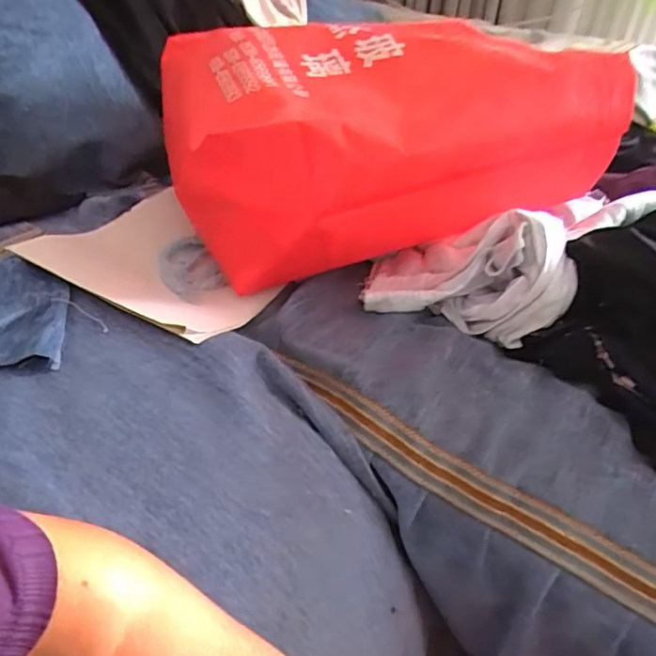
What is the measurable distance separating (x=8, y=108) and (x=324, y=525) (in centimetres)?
52.7

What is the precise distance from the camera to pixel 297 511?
36.6 centimetres

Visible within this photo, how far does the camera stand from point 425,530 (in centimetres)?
39.5

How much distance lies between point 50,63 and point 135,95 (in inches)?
3.80

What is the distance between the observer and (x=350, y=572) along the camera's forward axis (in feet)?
1.21

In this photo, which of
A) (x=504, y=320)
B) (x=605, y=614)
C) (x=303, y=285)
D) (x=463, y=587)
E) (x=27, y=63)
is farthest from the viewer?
(x=27, y=63)

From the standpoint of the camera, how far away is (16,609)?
20.4cm

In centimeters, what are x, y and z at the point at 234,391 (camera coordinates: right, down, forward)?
(-6.5, 4.4, 39.7)

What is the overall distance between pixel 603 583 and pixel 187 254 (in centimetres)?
42.1

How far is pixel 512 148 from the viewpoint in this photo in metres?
0.46

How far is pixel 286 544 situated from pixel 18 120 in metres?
0.51

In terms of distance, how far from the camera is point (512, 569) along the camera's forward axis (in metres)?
0.37

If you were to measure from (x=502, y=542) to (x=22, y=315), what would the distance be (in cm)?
37.6

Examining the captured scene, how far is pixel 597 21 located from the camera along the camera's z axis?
146.3 centimetres

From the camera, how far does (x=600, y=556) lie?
350mm

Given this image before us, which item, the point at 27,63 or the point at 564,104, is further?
the point at 27,63

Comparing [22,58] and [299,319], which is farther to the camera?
[22,58]

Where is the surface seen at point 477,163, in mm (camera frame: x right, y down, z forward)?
(121, -133, 462)

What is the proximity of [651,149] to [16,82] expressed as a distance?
2.785ft

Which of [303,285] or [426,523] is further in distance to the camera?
[303,285]

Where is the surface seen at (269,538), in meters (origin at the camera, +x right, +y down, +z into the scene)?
(-0.036, 0.127, 0.346)

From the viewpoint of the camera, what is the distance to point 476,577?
1.269 feet

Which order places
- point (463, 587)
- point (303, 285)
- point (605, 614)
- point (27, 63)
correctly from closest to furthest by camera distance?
point (605, 614) → point (463, 587) → point (303, 285) → point (27, 63)
